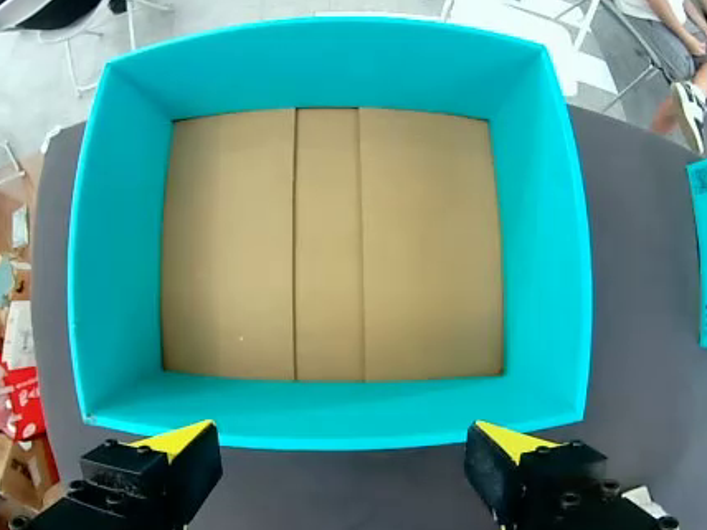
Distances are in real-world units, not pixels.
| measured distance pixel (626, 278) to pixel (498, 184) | 22 cm |
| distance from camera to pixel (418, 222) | 34 cm |
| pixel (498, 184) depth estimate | 34 cm |
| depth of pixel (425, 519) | 32 cm |
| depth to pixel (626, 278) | 35 cm |
